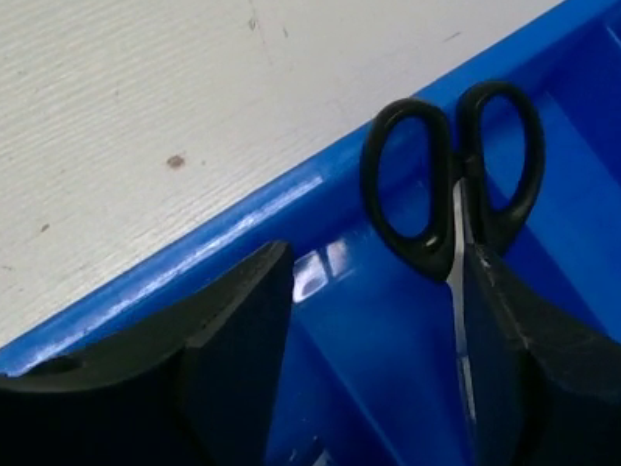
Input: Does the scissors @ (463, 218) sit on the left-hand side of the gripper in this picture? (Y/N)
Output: N
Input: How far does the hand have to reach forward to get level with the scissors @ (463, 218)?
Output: 31 mm
